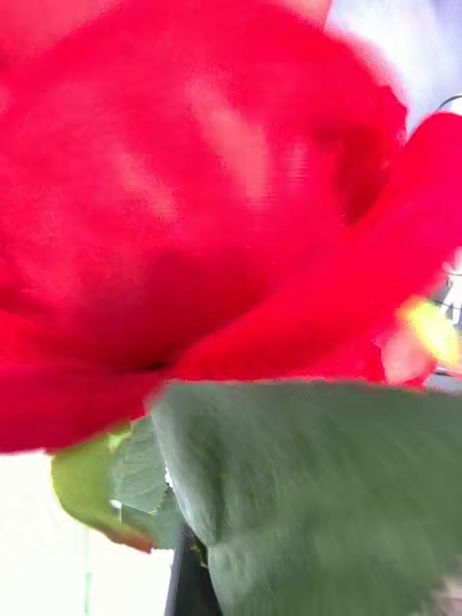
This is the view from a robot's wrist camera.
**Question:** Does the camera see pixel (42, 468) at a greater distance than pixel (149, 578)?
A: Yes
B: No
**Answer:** B: No

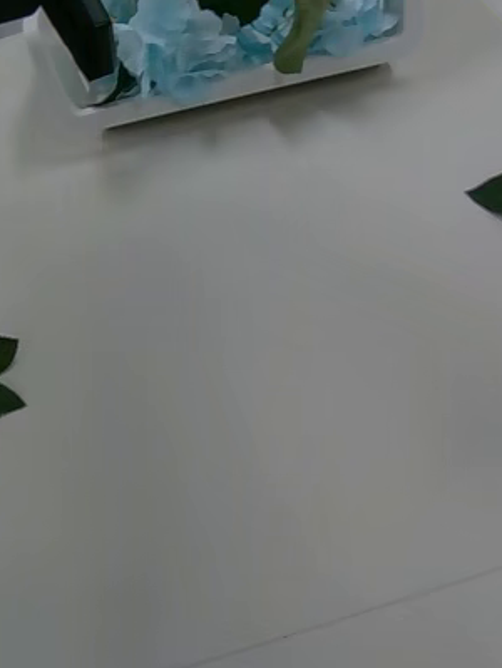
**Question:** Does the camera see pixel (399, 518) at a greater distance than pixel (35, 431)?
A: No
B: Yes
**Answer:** A: No

